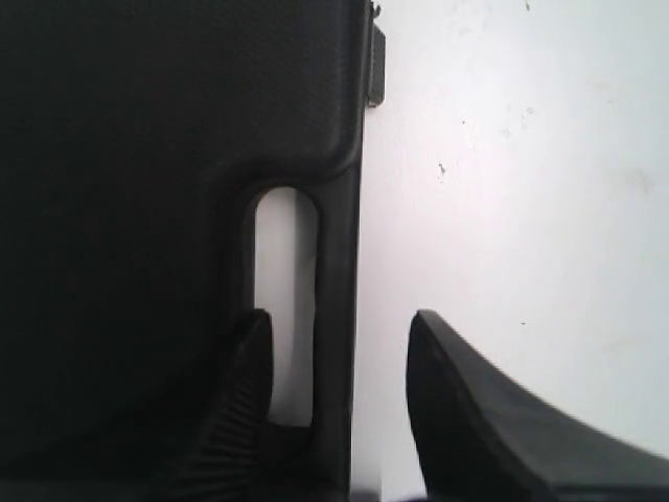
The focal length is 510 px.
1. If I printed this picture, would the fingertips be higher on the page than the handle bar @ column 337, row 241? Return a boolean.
False
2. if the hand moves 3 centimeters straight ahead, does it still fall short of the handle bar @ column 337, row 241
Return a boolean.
True
